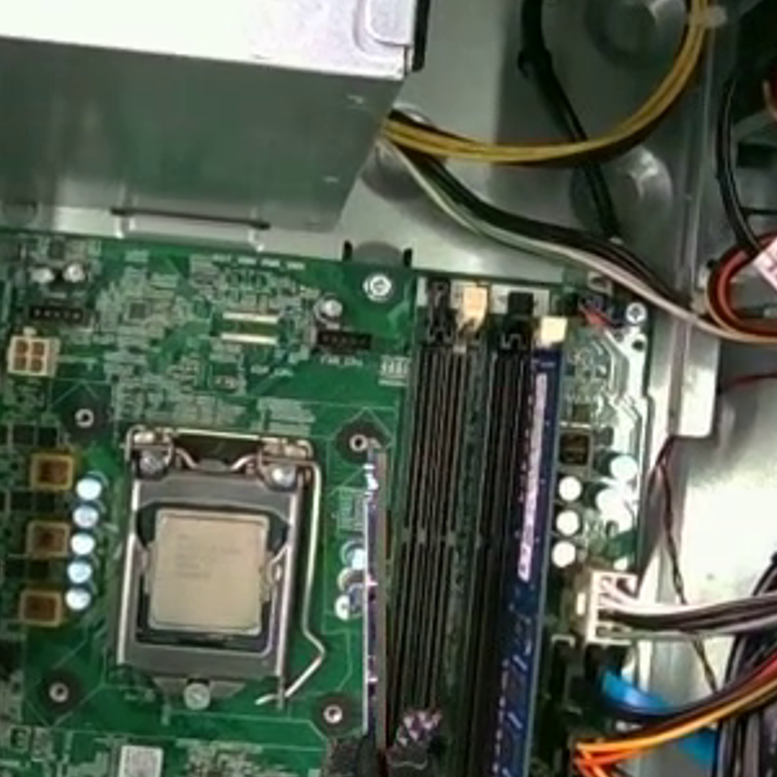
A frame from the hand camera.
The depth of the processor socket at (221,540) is 28 cm.
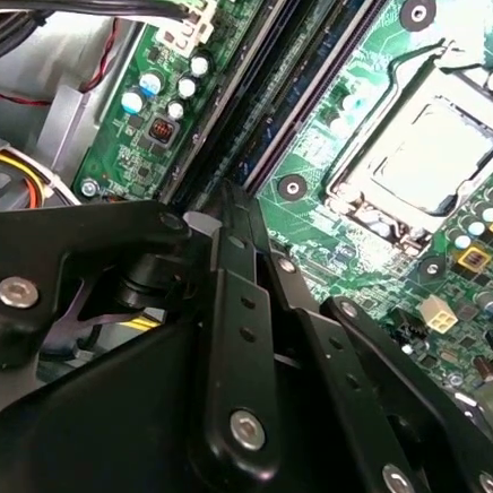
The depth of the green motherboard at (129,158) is 18 cm.
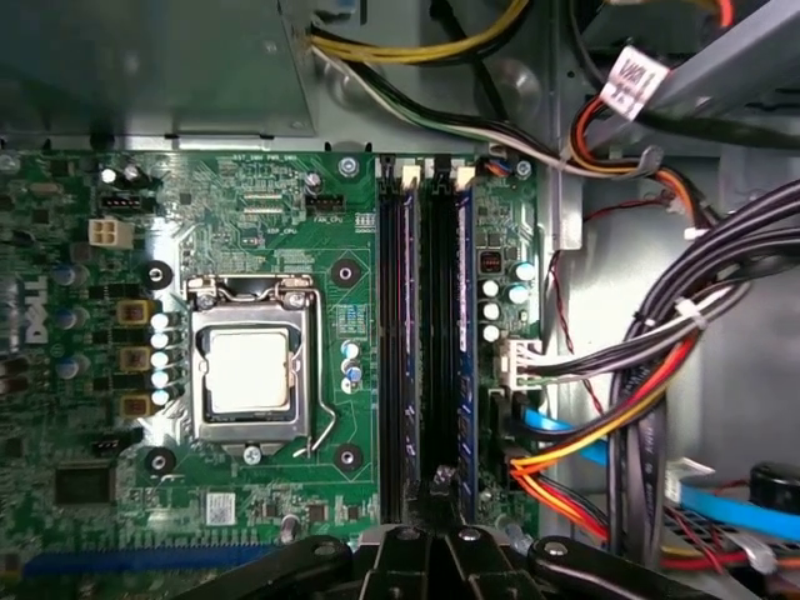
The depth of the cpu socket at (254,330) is 19 cm.
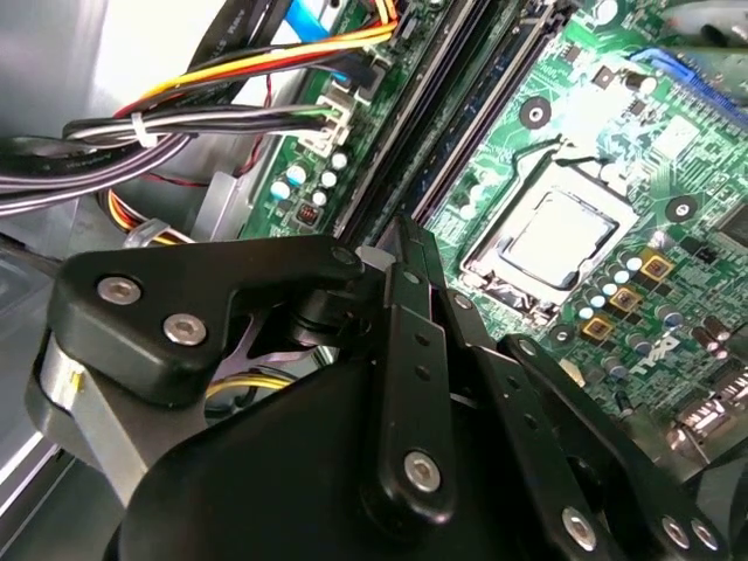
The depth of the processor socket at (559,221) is 19 cm.
